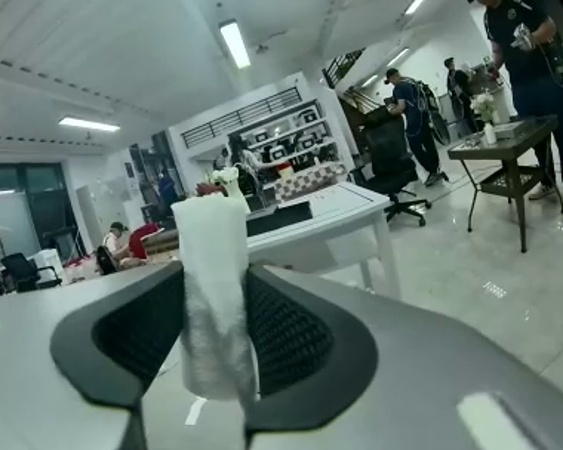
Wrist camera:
Operator: How much distance lies between point x=83, y=215 and point x=67, y=191, point to point (metres)? Tell me briefly.
Robot: Estimated: 0.72 meters.
Operator: does point x=107, y=33 sit further than 0.6 meters away from the lens
Robot: Yes.
Operator: Distance between point x=102, y=224 and point x=197, y=150 please
Report lengths in metres. Tell me briefly.
Robot: Looks like 2.75 meters.
Operator: From the viewpoint of this shot, is point x=83, y=215 under 1.7 meters away?
Robot: No.
Operator: From the camera, how far is point x=102, y=224 (metres)? Answer in a sentence.
Robot: The depth is 3.69 meters.
Operator: Is the camera closer to point x=33, y=199 than to point x=197, y=150?
Robot: Yes.
Operator: Where along the depth axis is point x=67, y=191, counting from the camera (metres)? Tell me briefly.
Robot: Approximately 3.44 meters.
